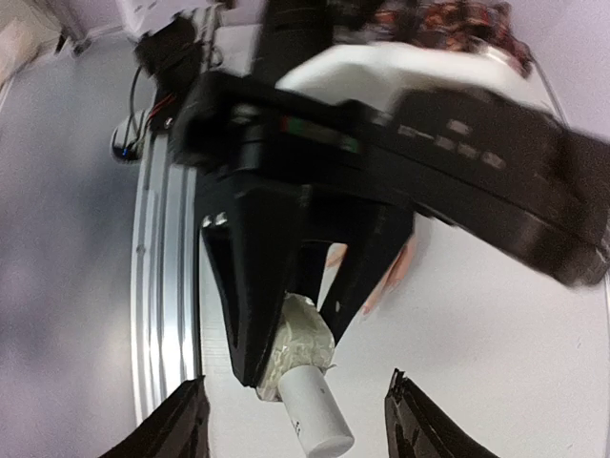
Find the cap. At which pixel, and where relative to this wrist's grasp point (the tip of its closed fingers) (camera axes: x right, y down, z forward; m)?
(319,420), offset (0.004, 0.005, -0.007)

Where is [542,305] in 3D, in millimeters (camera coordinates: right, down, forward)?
(388, 121, 412)

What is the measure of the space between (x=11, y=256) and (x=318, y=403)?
1.907 feet

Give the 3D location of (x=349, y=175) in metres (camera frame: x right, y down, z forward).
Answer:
(0.017, -0.018, 0.106)

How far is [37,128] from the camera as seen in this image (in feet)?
1.55

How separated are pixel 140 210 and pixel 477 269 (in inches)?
19.22

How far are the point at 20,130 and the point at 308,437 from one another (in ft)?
2.40

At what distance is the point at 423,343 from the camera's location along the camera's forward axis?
39.8 cm

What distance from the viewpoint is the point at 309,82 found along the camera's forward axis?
0.09 m

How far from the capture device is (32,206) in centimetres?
43.1

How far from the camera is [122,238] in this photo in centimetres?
42.0

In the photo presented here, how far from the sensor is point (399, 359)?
392 mm

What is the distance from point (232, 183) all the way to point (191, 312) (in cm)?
34.5

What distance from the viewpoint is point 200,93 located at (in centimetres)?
8.6

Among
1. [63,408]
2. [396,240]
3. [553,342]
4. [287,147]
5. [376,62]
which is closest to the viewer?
[376,62]

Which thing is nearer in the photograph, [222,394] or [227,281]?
[227,281]

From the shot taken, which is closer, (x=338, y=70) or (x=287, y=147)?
(x=338, y=70)

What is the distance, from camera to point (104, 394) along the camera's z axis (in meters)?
0.36
